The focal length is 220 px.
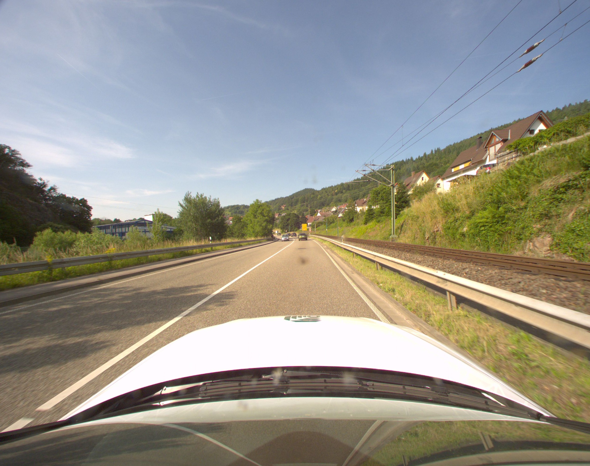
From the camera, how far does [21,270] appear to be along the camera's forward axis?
6.51 metres

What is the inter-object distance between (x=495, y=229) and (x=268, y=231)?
1719 inches

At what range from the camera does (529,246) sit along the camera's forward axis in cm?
921

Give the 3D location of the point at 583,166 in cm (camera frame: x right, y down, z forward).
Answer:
(1052, -238, 815)

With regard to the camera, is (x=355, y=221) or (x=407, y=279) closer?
(x=407, y=279)

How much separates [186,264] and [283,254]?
6.35 meters

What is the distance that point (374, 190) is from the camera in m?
71.2

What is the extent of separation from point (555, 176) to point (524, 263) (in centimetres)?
534

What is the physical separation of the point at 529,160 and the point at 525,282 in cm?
1058

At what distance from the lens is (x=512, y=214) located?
9.91 metres

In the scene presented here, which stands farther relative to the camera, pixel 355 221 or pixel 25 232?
pixel 25 232

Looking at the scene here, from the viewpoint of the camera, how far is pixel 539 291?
372cm

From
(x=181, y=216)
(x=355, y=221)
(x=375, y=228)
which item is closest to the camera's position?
(x=375, y=228)

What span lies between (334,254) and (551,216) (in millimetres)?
9903

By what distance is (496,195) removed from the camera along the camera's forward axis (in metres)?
10.9

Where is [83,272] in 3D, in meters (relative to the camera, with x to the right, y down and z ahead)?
(-8.07, 1.51, 8.25)

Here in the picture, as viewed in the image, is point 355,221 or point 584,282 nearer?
point 584,282

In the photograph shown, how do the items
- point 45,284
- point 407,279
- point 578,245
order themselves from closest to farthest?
point 407,279 → point 45,284 → point 578,245

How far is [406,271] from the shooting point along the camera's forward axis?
5317 mm

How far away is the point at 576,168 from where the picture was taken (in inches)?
328

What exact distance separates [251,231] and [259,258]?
35201 mm

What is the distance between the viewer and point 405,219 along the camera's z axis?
22061 millimetres

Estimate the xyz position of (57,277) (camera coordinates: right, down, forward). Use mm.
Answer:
(-8083, 1496, 7396)
